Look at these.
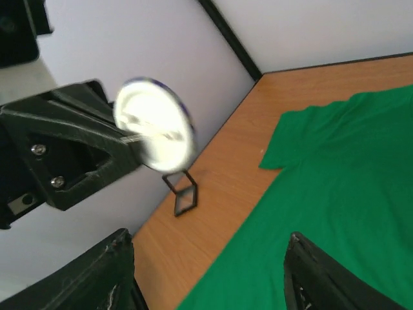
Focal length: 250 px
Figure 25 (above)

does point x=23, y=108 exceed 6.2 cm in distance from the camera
Yes.

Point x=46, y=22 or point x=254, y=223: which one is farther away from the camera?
Point x=254, y=223.

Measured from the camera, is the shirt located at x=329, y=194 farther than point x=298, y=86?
No.

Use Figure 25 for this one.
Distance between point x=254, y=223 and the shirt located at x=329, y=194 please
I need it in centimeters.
14.3 cm.

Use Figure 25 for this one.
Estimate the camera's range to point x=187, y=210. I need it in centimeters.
63.0 cm.

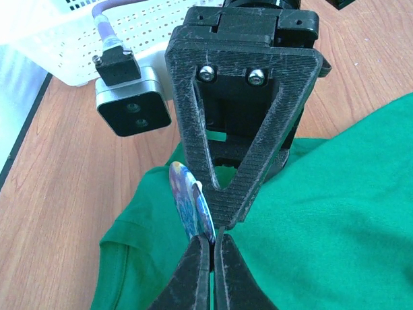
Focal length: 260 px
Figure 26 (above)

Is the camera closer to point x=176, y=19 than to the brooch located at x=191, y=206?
No.

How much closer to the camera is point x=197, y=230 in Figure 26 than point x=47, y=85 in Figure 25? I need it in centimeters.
6.6 cm.

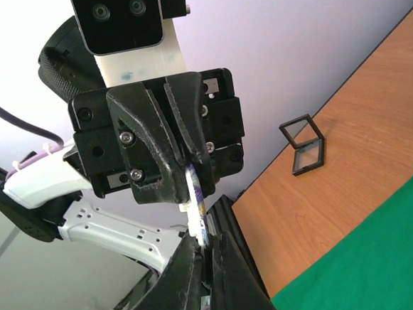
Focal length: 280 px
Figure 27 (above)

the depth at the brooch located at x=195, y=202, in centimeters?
9.1 cm.

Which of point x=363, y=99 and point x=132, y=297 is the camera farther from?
Point x=132, y=297.

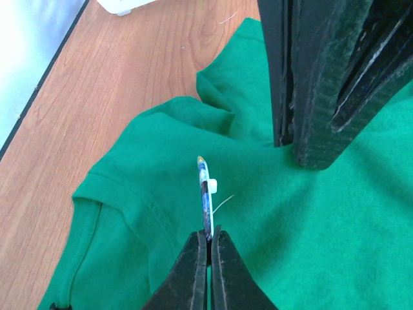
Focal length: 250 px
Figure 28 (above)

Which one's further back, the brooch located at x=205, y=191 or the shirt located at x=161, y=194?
The shirt.

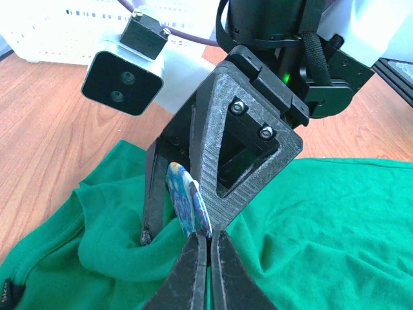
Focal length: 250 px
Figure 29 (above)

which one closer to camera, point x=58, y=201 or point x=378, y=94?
Point x=58, y=201.

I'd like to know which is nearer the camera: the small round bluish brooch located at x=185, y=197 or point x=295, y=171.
The small round bluish brooch located at x=185, y=197.

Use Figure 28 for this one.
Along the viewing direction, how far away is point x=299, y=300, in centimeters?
13.2 cm.

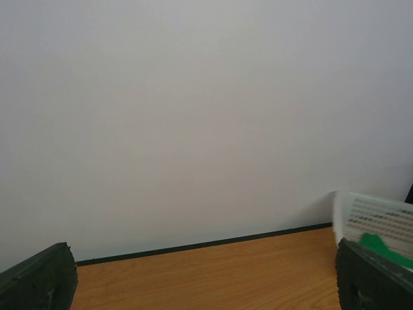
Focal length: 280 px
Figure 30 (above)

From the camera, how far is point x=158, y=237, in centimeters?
61.8 cm.

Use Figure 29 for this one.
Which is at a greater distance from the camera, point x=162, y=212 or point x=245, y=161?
Point x=245, y=161.

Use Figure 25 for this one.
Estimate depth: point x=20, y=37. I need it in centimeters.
14.2 cm.

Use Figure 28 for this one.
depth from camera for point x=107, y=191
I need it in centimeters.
18.1 cm.

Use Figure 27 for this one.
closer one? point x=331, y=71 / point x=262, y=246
Point x=262, y=246.

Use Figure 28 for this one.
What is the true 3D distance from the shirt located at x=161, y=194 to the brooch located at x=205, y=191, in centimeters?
7.9 cm.

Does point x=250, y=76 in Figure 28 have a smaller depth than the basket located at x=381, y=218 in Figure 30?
Yes.

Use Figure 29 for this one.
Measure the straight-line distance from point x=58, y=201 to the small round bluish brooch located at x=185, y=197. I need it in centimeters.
17.1 cm.

